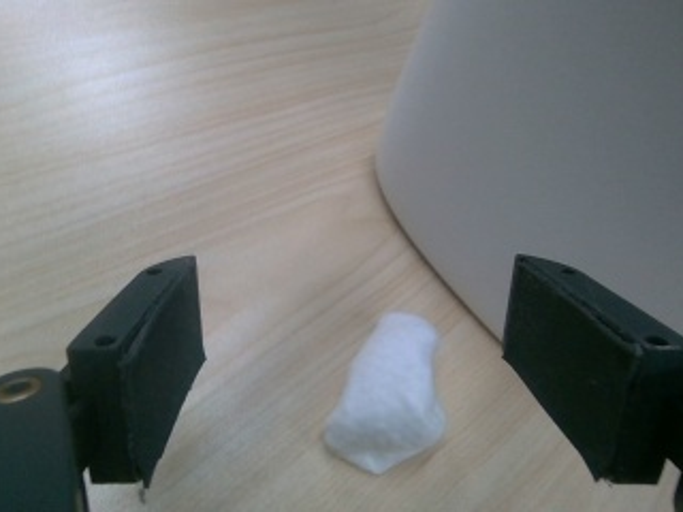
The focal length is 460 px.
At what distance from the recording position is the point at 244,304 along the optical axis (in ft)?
0.513

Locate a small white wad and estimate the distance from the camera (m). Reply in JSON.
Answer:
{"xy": [389, 391], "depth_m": 0.129}

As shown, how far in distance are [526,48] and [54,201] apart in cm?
15.9

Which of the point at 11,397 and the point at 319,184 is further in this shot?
the point at 319,184

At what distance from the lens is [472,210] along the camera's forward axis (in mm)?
164

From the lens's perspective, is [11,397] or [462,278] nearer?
[11,397]

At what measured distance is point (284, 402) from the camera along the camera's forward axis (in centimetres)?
14.1

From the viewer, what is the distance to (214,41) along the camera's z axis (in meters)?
0.241

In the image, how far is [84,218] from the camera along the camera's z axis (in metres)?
0.156

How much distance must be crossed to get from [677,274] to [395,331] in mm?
74

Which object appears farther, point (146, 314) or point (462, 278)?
point (462, 278)

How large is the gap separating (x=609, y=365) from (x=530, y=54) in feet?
0.308

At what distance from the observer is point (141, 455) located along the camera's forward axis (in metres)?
0.069

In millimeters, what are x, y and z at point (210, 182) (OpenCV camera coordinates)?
(-53, -30, 183)

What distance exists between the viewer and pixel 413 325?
0.145 meters

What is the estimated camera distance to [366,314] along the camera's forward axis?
169 millimetres

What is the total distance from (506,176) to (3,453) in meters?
0.143

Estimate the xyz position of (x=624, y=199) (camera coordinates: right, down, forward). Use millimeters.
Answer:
(74, -15, 127)
